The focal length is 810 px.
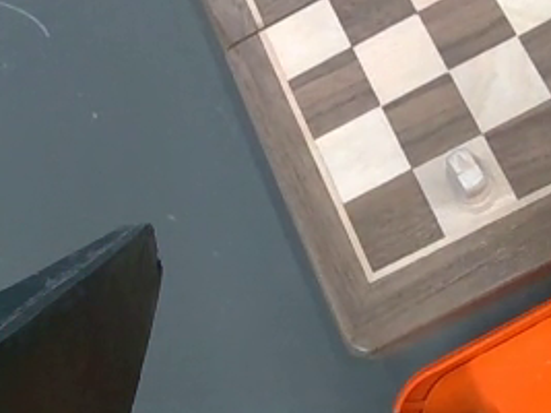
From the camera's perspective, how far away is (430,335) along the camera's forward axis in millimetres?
308

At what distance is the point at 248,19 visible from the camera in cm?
35.2

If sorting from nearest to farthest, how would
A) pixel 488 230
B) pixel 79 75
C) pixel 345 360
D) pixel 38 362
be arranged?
pixel 38 362 < pixel 488 230 < pixel 345 360 < pixel 79 75

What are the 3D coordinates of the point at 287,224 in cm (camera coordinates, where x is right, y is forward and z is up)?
(0.6, 35.2, -0.7)

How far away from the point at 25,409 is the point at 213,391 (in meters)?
0.25

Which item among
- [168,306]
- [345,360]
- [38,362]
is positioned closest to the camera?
[38,362]

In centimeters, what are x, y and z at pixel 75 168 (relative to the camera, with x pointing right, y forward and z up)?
(-9.4, 39.8, 1.9)

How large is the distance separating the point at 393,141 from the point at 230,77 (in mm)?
97

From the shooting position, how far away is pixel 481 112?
30.7cm

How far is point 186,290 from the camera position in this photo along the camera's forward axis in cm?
36.3

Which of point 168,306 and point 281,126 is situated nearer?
point 281,126

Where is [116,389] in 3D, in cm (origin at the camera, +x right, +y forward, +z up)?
(-2.5, 13.5, -2.9)

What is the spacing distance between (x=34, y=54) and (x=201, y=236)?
139mm

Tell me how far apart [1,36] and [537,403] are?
320 mm

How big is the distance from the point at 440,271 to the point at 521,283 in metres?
0.03

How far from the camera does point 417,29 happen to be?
323 millimetres

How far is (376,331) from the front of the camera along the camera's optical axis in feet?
1.00

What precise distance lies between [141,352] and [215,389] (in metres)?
0.21

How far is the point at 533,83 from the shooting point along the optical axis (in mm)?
301

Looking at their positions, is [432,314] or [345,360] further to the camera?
[345,360]

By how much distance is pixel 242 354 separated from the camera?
1.140 ft

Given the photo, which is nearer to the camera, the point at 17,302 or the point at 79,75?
the point at 17,302

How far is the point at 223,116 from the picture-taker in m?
0.38
